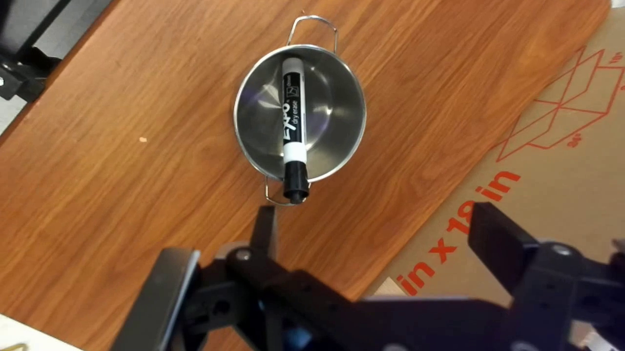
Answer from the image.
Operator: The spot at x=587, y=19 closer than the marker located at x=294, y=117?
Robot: no
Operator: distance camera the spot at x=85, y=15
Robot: It's roughly 28.4 centimetres from the lens.
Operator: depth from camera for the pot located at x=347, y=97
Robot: About 30.9 centimetres.
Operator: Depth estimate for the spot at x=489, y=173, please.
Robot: The spot at x=489, y=173 sits about 37.1 centimetres away.
